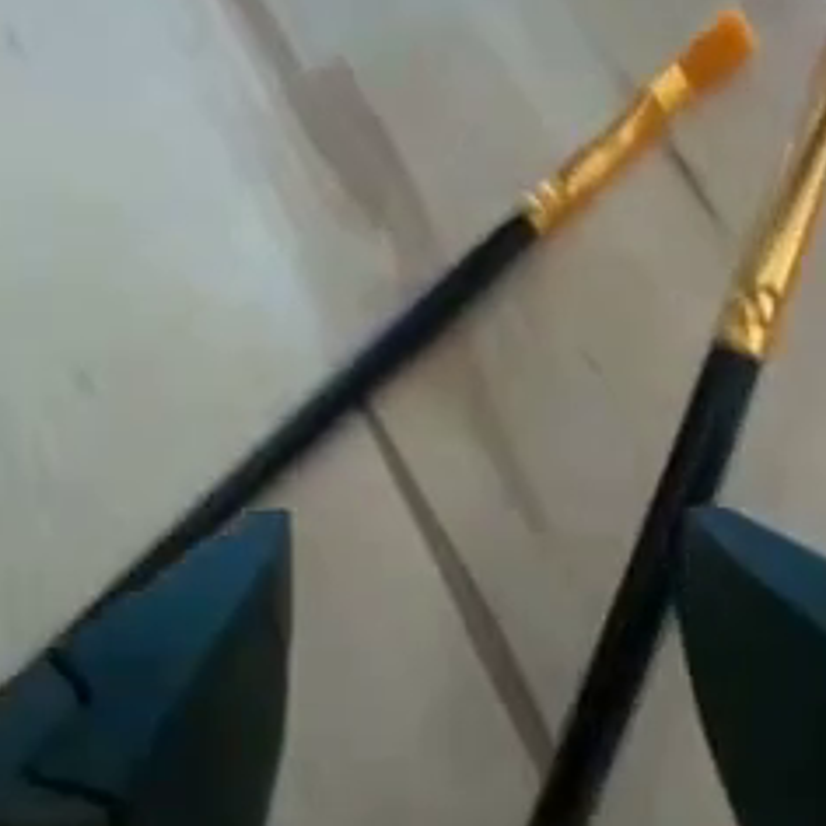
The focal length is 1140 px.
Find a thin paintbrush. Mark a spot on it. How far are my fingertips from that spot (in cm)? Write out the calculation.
Where the fingertips would meet: at (514, 565), depth ≈ 10.9 cm
Thin paintbrush: at (708, 64), depth ≈ 16.3 cm
Forward = object depth − fingertip depth = 16.3 − 10.9 = 5.4 cm
Right of the fingertips ≈ 3.3 cm
Down from the fingertips ≈ -6.2 cm
Distance = √(forward² + right² + down²) = √(5.4² + 3.3² + (-6.2)²) = 8.9 cm
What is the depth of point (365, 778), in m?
0.142
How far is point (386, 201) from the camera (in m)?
0.173
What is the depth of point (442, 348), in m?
0.161
